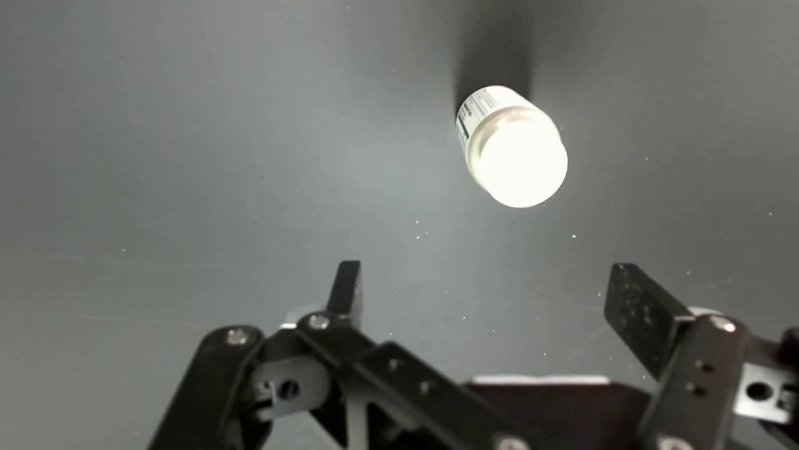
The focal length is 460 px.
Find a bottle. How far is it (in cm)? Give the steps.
Pixel: (514, 150)
Edge pixels: (466, 162), (557, 129)
Span in pixels = sqrt((557 - 466)^2 + (162 - 129)^2) = 97 px
True span: about 4.9 cm
Depth = focal length * true span / span in pixels = 460 * 4.9 / 97 = 23.2 cm
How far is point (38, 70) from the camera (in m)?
0.312
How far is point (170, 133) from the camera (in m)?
0.328
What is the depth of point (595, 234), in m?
0.356
